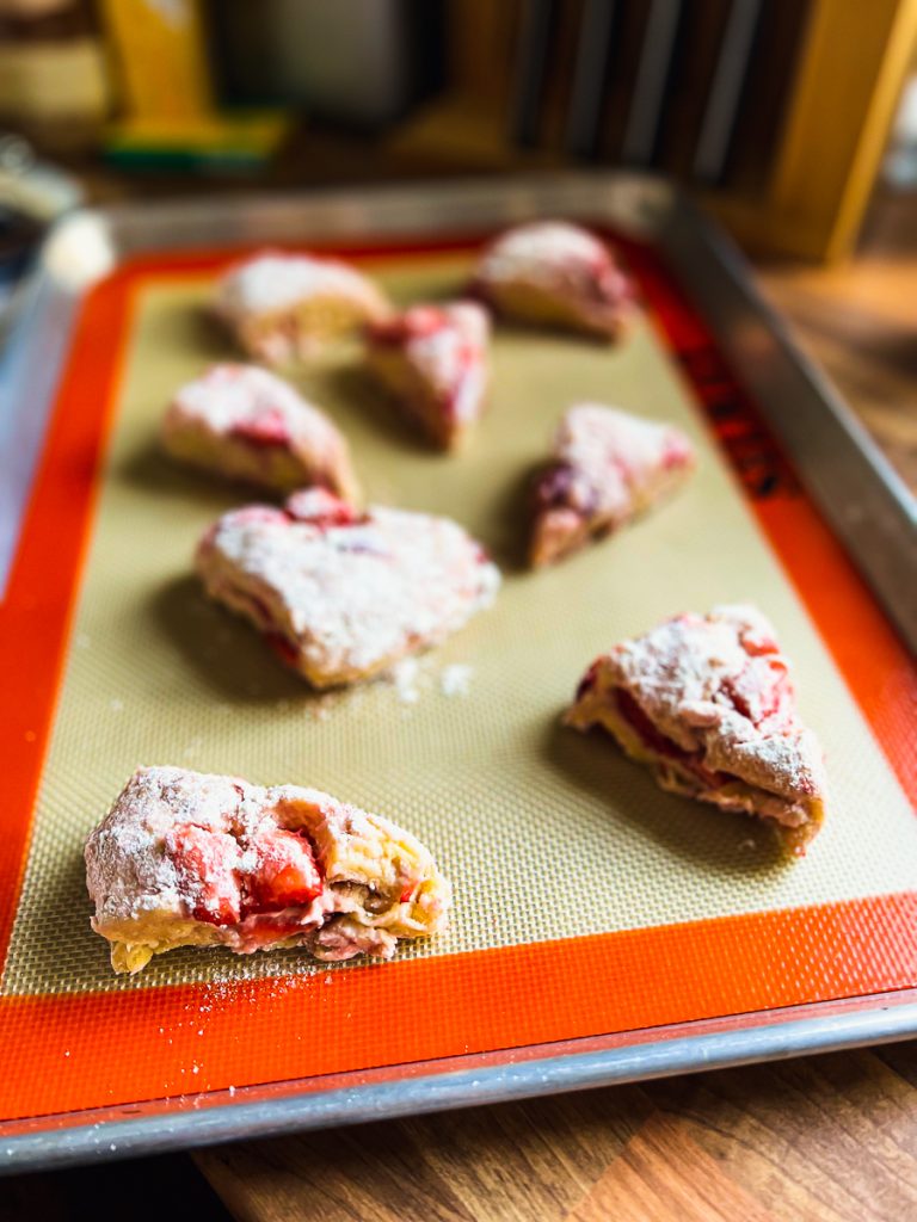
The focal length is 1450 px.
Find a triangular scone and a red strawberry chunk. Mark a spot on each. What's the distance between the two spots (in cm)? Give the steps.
Triangular scone: pixel (254, 872), depth ≈ 37.4 cm
Red strawberry chunk: pixel (207, 871), depth ≈ 37.1 cm
Difference in the image plane ≈ 1.2 cm
Depth difference = 37.4 − 37.1 = 0.3 cm
Straight-line distance = √(difference in the image plane² + depth difference²) = √(1.2² + 0.3²) = 1.2 cm
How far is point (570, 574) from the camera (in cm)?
48.6
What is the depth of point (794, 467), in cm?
52.1
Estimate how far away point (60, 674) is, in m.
0.452
